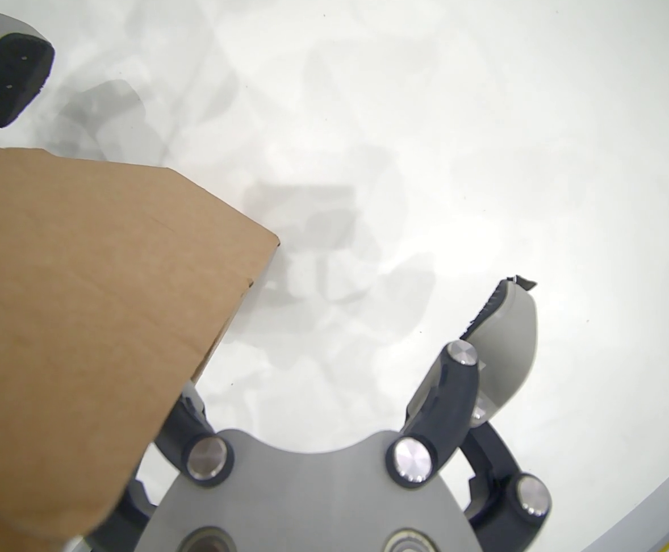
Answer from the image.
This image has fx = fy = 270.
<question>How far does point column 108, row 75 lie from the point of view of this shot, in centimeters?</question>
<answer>Approx. 13.7 centimeters.</answer>
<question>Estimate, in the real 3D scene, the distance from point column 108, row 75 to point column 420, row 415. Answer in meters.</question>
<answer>Approx. 0.221 meters.</answer>
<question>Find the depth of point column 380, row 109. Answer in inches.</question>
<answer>Approx. 6.0 inches.</answer>
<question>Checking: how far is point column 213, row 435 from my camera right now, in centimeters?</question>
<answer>Approx. 6.0 centimeters.</answer>
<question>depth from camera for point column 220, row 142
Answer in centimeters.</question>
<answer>Approx. 15.3 centimeters.</answer>
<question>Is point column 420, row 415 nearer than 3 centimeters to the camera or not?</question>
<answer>No.</answer>
